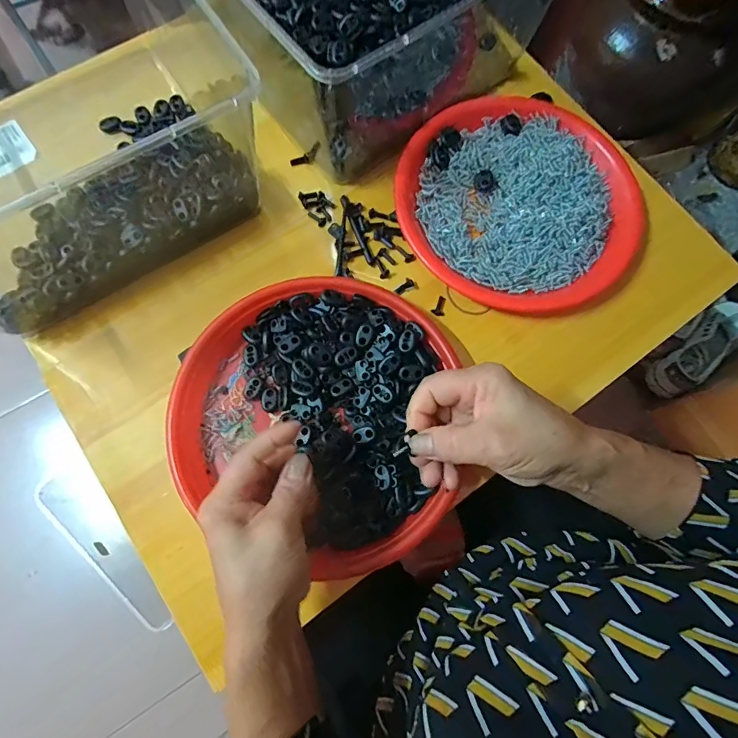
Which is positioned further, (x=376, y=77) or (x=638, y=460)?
(x=376, y=77)

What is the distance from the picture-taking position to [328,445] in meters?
0.358

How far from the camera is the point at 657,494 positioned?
29.5 cm

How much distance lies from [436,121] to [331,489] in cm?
36.3

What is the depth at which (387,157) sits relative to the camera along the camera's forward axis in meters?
0.433

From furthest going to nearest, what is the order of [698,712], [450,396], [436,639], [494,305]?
[494,305] → [436,639] → [450,396] → [698,712]

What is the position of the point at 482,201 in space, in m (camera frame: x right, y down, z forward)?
(0.111, -0.164, 0.438)

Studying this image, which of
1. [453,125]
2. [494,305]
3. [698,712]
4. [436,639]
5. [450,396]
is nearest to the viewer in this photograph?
[698,712]

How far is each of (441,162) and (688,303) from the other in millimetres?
281

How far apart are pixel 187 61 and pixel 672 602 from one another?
0.614 meters

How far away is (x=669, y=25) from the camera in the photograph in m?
0.753

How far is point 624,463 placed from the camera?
0.284m

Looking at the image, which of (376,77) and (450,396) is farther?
(376,77)

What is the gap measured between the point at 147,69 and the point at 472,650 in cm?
61.0

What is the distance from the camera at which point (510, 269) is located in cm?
41.2

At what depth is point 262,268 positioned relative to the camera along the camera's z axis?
0.436 meters

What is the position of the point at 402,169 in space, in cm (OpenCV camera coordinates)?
(3.2, -19.0, 42.5)

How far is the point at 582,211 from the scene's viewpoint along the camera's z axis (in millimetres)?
408

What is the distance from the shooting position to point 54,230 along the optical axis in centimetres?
40.5

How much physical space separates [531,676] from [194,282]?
40.1cm

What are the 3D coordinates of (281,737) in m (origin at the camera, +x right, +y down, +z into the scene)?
(-0.050, 0.209, 0.253)

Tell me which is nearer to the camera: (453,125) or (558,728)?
(558,728)

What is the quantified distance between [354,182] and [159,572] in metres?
0.386
